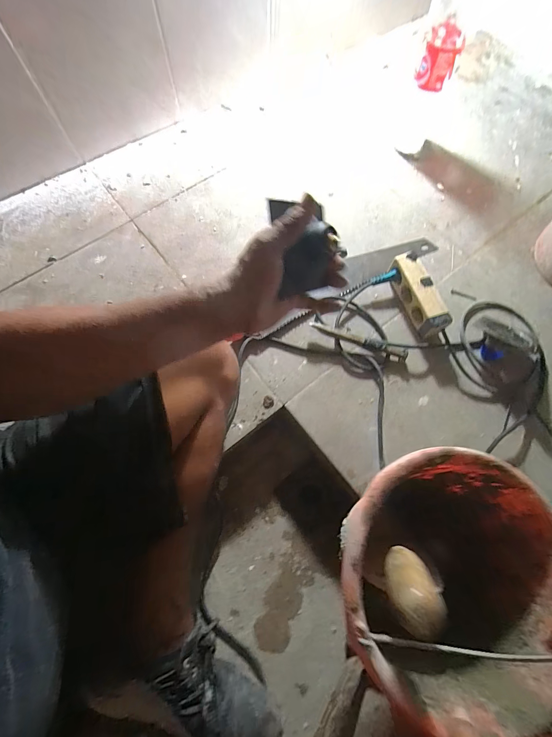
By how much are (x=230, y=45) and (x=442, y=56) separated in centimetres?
42.3

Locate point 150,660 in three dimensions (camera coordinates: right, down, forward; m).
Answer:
(-0.165, 0.382, 0.420)

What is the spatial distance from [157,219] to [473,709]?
857 mm

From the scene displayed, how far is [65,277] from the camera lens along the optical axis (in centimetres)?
62.2

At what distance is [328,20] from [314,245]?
740 millimetres

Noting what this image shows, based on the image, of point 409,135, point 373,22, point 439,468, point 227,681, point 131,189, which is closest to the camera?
point 439,468

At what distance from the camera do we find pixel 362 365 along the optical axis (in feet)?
1.936

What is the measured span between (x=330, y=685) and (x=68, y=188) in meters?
1.050

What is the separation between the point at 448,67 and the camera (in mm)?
622

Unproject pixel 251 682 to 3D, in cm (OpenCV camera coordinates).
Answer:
(-3.6, 47.3, 48.4)

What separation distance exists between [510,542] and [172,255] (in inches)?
27.94

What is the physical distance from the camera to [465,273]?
67.0 cm

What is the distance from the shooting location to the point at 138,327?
31.2cm

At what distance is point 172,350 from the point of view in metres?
0.342

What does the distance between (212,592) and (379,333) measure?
55.0cm

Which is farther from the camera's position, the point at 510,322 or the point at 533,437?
the point at 510,322

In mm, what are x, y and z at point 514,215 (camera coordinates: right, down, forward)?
(539, -345, 725)

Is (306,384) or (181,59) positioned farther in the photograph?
(181,59)

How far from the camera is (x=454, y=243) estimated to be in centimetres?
69.1

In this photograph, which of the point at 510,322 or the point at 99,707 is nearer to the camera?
the point at 99,707

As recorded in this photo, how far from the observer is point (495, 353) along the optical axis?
594 millimetres

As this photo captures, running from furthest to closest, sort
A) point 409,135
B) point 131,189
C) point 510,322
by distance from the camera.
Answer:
point 409,135 > point 131,189 > point 510,322

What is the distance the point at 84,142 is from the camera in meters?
0.720
